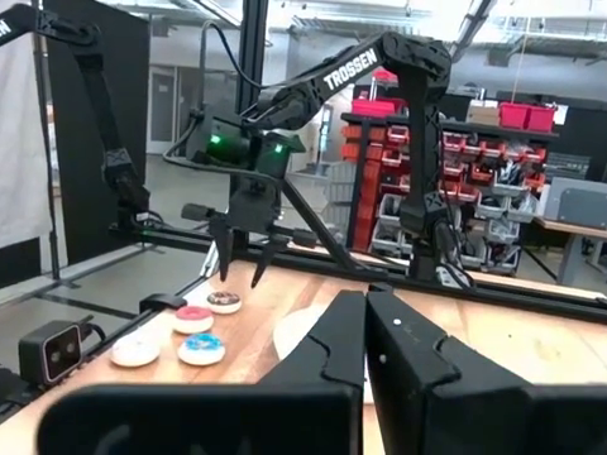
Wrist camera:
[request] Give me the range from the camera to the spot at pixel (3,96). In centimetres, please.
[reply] ~206.5 centimetres
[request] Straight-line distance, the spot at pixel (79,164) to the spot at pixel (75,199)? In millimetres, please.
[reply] ~212 millimetres
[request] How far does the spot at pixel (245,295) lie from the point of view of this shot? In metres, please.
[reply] ~0.636 metres
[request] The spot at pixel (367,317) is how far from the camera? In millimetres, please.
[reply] ~84 millimetres
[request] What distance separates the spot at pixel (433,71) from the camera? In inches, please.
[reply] ~24.2 inches
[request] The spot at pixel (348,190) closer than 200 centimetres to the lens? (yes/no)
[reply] No
